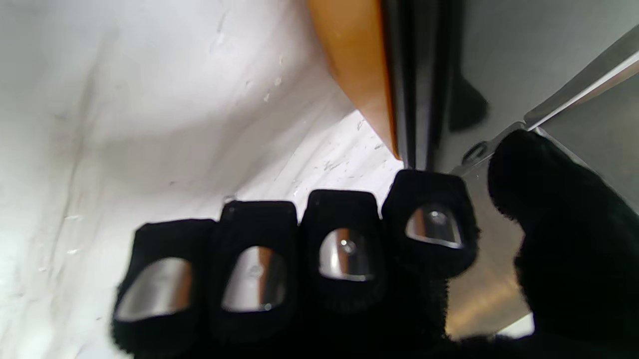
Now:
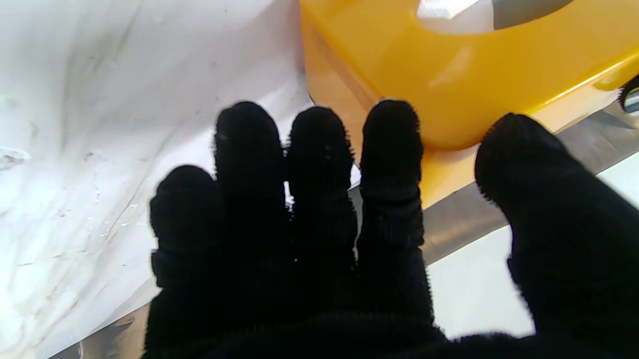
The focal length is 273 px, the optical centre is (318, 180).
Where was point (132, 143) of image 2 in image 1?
[20, 71]
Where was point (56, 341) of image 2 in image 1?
out of view
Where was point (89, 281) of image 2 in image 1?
[52, 343]
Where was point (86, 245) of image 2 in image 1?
[19, 284]
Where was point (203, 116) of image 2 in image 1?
[155, 26]
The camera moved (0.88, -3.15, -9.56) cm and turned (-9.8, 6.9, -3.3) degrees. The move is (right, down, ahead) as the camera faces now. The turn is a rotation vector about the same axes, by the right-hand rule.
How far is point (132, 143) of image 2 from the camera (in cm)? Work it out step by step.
Same point in image 1: (20, 71)
Lens distortion: too large to triangulate
Depth ≈ 16.2 cm
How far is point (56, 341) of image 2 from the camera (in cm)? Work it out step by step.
Same point in image 1: out of view, so can't triangulate
Depth ≈ 43.3 cm
